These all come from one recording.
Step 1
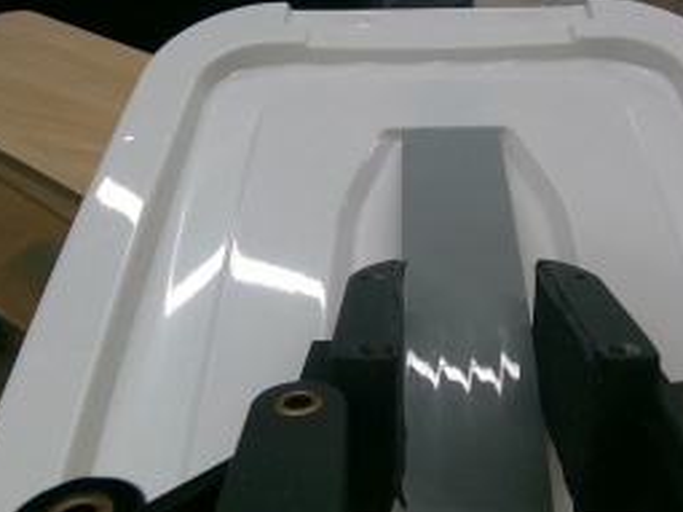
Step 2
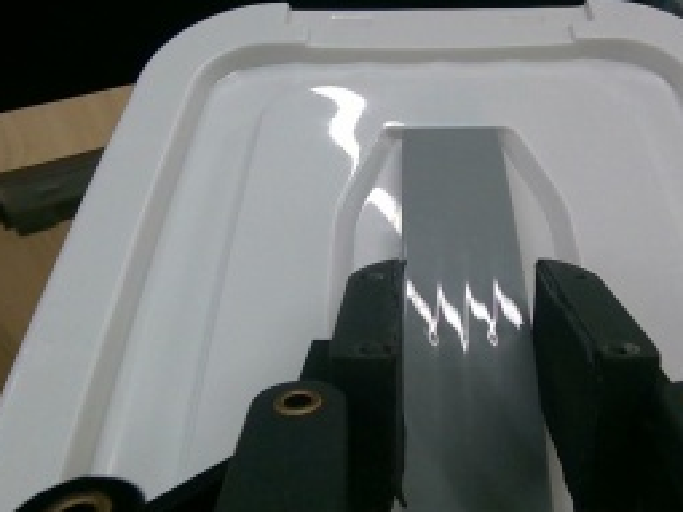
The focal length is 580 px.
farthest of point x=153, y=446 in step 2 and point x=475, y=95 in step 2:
point x=475, y=95 in step 2
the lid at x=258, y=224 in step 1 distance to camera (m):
0.167
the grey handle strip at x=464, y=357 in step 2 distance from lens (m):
0.100
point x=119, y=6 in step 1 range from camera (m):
1.275
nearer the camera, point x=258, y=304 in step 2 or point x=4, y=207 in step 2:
point x=258, y=304 in step 2
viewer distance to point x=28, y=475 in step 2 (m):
0.100
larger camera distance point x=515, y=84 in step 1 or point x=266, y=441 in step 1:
point x=515, y=84 in step 1
